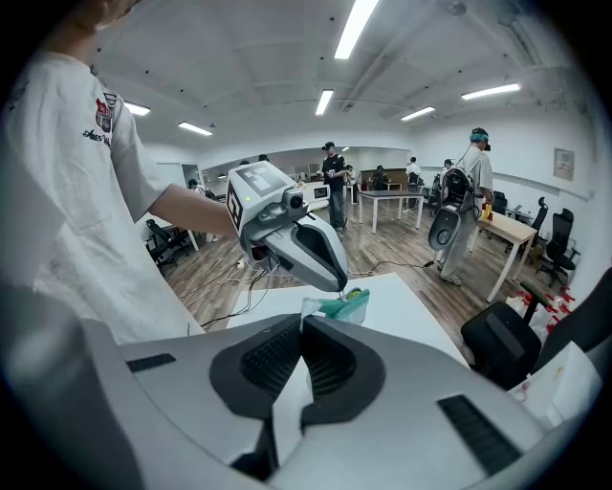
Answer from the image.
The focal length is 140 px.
range to point (x=181, y=232):
305.6 cm
point (x=233, y=187) depth value:
16.1 cm
farther from viewpoint point (x=223, y=242) vs point (x=273, y=199):
point (x=223, y=242)
